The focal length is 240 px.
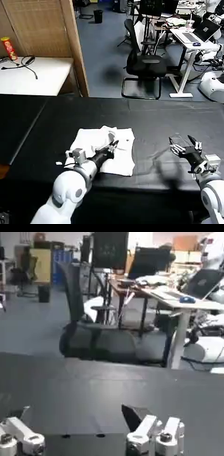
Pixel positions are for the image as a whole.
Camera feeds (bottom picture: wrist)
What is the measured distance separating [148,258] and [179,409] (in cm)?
314.7

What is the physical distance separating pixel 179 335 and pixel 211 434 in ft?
4.64

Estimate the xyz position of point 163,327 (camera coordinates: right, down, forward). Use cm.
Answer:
(79.7, -26.3, 411.0)

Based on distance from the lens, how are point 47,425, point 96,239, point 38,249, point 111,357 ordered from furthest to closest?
point 38,249 → point 96,239 → point 111,357 → point 47,425

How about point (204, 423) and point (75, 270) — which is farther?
point (75, 270)

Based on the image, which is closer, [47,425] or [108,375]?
[47,425]

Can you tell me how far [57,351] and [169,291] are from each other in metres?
1.43

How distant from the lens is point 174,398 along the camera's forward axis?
0.51 meters

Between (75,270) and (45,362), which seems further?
(75,270)

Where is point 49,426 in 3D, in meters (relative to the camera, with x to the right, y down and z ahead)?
(-0.100, 0.131, 0.367)

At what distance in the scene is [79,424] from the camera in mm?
384

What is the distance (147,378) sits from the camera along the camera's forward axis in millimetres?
574

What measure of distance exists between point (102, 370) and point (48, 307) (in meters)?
4.52

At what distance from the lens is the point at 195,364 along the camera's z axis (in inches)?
116.03

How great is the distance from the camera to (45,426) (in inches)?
14.40

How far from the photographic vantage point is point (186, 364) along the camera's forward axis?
293.7 centimetres

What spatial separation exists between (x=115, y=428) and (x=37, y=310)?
14.697ft

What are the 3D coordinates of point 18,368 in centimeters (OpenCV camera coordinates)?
(-21.9, 5.8, 53.4)

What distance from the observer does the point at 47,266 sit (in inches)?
260.35

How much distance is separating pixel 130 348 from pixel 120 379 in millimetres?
1229

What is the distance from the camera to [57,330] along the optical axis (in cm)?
357.9

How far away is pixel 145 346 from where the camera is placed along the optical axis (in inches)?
131.96

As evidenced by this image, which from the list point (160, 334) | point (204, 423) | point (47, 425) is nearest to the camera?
point (47, 425)
